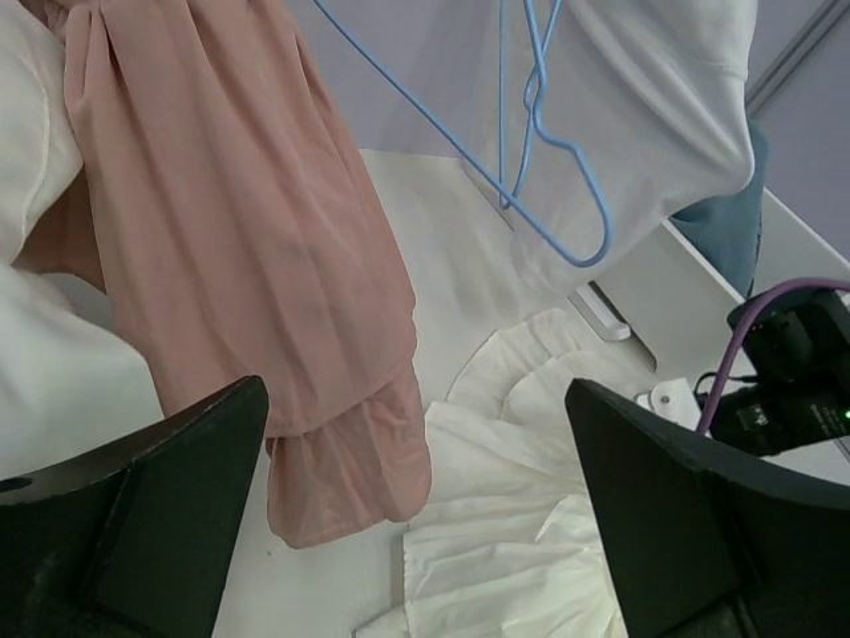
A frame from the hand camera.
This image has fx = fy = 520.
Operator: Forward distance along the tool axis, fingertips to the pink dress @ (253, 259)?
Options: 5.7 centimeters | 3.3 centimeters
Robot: 5.7 centimeters
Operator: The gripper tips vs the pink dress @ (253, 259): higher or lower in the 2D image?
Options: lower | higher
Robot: lower
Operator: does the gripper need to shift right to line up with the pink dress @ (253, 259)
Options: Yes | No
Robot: No
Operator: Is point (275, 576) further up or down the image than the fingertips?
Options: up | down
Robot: down
